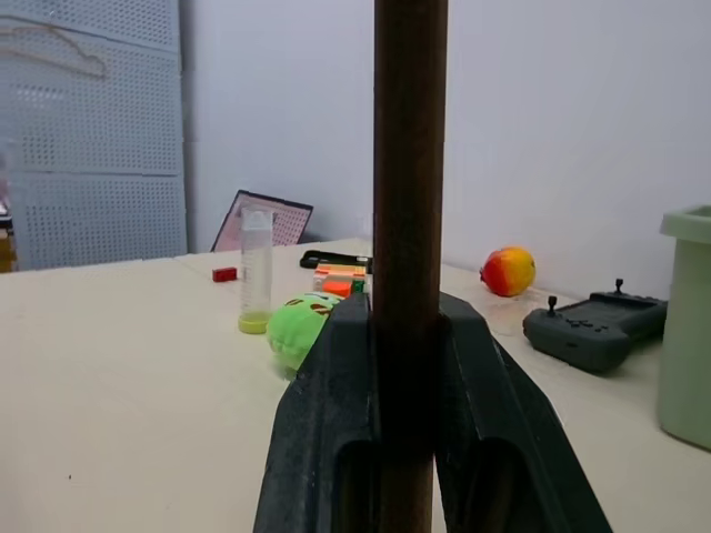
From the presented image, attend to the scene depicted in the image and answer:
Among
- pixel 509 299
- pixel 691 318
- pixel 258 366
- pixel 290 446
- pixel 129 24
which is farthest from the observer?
pixel 129 24

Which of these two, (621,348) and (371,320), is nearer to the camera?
(371,320)

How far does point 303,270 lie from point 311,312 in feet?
1.136

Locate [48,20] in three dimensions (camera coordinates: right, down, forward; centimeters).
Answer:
(-87.7, -71.3, 123.8)

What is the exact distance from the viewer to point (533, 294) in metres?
0.638

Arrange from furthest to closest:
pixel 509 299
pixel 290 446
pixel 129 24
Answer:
pixel 129 24
pixel 509 299
pixel 290 446

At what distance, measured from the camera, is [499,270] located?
609 mm

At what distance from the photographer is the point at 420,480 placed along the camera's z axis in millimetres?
82

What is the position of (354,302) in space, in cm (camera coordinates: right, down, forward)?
(0.1, 0.7, 8.6)

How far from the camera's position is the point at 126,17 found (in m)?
1.347

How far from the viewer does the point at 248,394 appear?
13.45 inches

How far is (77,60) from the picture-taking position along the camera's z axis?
1.300 metres

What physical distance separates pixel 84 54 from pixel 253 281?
4.254 ft

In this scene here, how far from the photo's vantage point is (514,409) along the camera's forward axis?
0.062 metres

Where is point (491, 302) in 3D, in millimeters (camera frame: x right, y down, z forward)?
(192, 49, 597)

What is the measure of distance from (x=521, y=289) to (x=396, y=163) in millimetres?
588

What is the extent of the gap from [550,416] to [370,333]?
0.098ft

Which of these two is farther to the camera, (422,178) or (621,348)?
(621,348)

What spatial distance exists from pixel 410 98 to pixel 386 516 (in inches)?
3.00

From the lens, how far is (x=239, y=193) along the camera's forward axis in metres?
1.246

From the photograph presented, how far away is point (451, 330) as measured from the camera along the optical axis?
7.4 centimetres

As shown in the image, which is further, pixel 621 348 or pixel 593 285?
pixel 593 285
